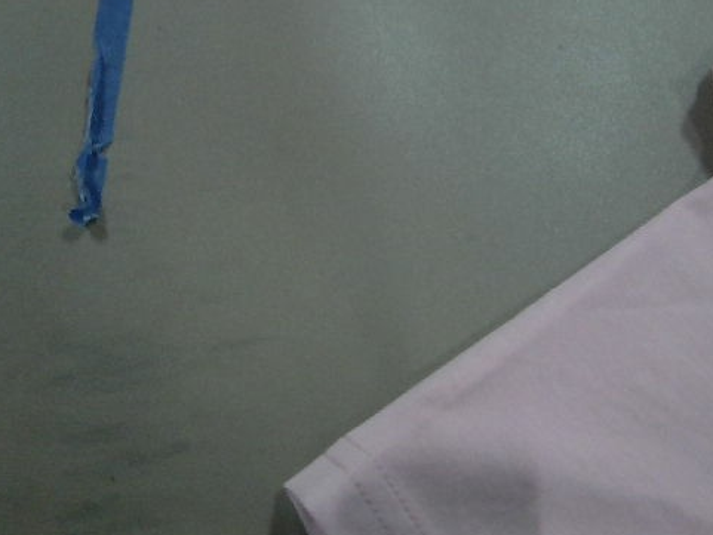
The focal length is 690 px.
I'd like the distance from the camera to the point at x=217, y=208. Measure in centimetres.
about 18.9 cm
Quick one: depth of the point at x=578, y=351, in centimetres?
about 18.6 cm
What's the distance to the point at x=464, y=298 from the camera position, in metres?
about 0.188 m
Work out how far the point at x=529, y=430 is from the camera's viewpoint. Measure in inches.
about 7.0 in
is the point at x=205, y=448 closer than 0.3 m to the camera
yes
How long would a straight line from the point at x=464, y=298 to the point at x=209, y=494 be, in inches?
about 3.2 in
